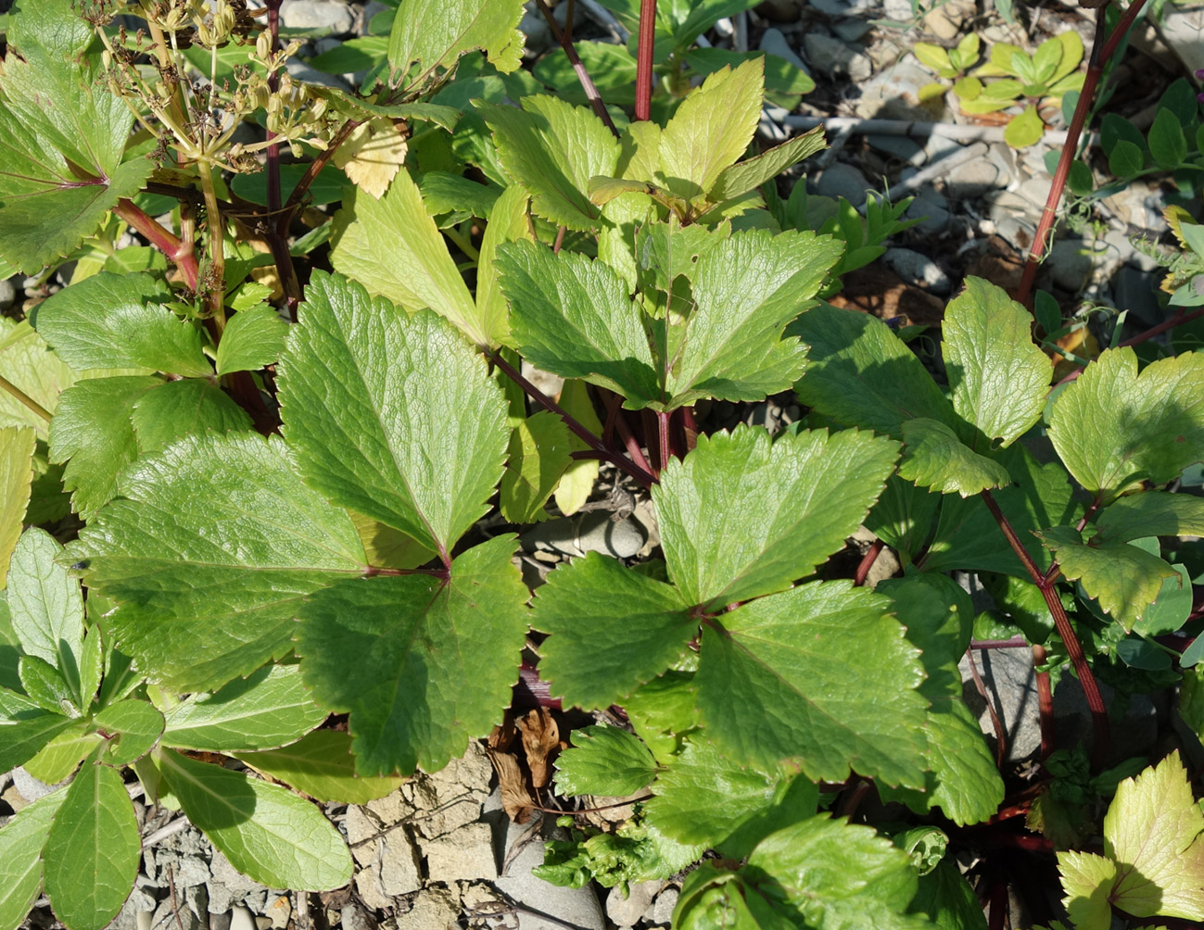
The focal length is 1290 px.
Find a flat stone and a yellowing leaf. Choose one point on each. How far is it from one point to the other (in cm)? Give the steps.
Flat stone: at (462, 854), depth ~ 39.9 cm
Yellowing leaf: at (373, 156), depth ~ 43.3 cm
Difference in the image plane ~ 22.8 cm
Depth difference = 43.3 - 39.9 = 3.4 cm
Total distance = sqrt(difference in the image plane**2 + depth difference**2) = sqrt(22.8**2 + 3.4**2) = 23.1 cm
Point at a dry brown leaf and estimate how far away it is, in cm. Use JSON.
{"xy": [539, 743], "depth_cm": 41.1}
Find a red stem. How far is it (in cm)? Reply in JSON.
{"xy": [1064, 635], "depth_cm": 37.1}
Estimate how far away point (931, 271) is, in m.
0.547
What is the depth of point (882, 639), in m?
0.320
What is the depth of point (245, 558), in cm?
35.2
